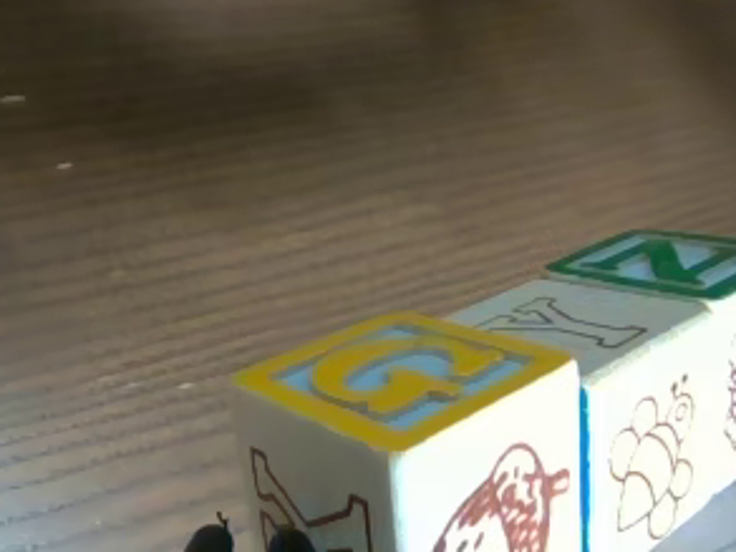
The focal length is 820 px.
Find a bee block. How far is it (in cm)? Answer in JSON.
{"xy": [407, 422], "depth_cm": 8.1}
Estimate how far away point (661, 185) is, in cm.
28.8
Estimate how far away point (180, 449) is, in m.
0.194
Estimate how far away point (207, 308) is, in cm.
19.8
